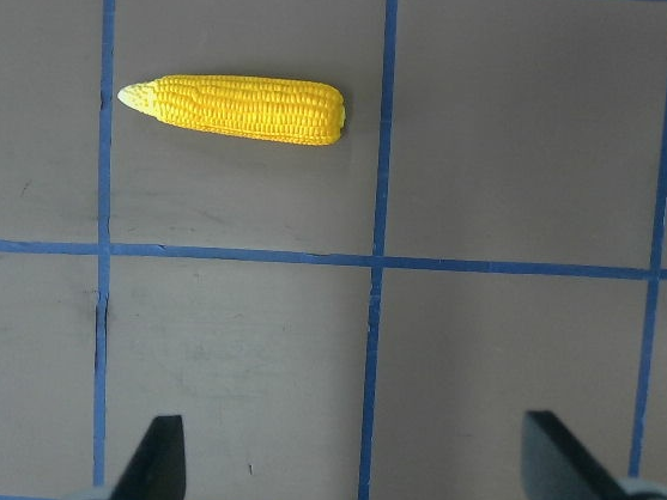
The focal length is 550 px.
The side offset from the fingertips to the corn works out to 6.6 cm left.
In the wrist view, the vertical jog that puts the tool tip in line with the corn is 12.1 cm up.
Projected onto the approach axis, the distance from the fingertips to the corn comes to 28.4 cm.
